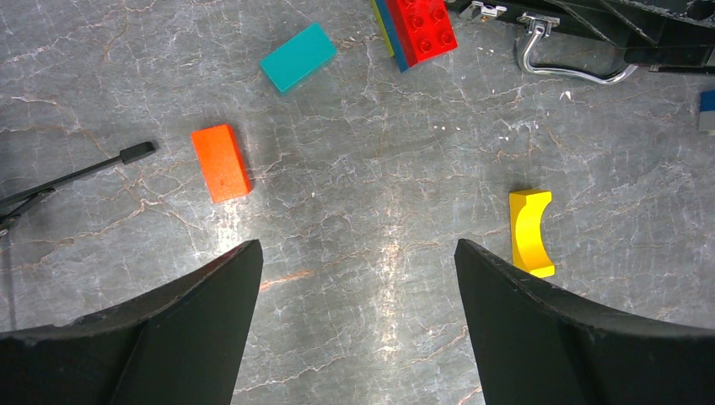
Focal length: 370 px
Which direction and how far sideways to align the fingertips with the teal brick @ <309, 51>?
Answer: left by 3.5 centimetres
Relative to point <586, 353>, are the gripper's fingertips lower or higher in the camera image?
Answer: higher
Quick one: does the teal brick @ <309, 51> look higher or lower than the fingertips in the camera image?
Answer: higher
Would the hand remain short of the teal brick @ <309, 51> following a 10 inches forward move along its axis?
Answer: no
